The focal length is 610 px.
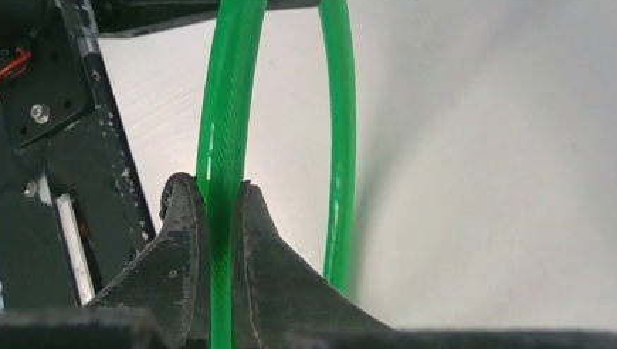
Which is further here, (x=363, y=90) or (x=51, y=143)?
(x=51, y=143)

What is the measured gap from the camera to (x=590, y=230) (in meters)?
0.307

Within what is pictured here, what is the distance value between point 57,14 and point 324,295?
0.398 meters

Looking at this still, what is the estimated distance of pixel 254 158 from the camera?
1.192 ft

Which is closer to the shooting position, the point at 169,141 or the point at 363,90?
the point at 363,90

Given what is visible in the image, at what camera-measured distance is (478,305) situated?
0.316m

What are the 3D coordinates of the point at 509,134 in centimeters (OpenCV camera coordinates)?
(10.0, -2.1, 32.4)

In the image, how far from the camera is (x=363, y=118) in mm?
348

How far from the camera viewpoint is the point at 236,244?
0.106 meters

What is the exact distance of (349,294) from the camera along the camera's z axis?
0.334 metres

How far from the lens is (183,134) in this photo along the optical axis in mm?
380

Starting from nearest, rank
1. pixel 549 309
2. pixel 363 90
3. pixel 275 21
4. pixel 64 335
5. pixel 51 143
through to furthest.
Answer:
1. pixel 64 335
2. pixel 549 309
3. pixel 363 90
4. pixel 275 21
5. pixel 51 143

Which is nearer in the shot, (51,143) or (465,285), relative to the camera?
(465,285)

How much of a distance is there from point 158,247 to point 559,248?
25.4 cm

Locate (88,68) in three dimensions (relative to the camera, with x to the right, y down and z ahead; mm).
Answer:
(-153, -73, 407)

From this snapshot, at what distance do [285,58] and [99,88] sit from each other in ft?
0.438

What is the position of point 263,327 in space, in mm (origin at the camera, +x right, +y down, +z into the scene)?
(-5, 17, 71)

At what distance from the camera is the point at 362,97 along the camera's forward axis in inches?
13.76

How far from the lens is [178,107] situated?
0.385m

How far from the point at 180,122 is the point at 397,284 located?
16.3 centimetres

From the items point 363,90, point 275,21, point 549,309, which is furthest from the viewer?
point 275,21

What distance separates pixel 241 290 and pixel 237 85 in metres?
0.073
